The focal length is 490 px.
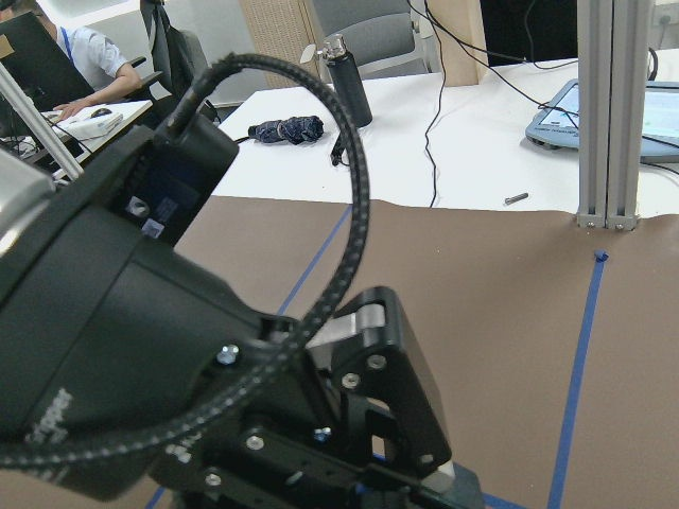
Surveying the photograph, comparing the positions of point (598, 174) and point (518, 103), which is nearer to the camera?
point (598, 174)

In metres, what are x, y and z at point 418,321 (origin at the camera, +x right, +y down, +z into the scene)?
(0.100, 0.089, 0.630)

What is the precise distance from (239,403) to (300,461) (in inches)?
2.06

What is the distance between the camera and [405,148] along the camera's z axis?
3.751 ft

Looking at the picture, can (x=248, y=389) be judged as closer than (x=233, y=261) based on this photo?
Yes

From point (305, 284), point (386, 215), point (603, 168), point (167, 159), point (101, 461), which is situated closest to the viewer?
point (101, 461)

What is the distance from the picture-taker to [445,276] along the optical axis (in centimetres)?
67.1

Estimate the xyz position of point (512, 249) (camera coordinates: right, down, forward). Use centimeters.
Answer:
(23.3, -0.4, 66.5)

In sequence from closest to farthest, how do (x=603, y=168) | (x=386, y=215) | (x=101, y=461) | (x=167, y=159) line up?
1. (x=101, y=461)
2. (x=167, y=159)
3. (x=603, y=168)
4. (x=386, y=215)

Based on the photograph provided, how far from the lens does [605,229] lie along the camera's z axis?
0.64m

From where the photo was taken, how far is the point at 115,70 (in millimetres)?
2400

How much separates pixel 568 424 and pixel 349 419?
0.39m

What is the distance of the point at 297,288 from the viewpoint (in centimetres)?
75.2

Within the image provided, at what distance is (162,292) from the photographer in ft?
0.48

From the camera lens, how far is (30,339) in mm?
131

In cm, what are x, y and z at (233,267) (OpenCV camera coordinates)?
(-18.4, 2.6, 84.4)

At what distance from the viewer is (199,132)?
0.615 ft

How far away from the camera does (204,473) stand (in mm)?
177

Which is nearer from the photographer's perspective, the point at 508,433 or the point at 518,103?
the point at 508,433

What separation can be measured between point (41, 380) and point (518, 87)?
124.2 cm

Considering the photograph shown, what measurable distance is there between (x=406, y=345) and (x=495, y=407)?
405mm

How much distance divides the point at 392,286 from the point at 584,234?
26.1cm

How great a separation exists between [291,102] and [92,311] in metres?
1.52
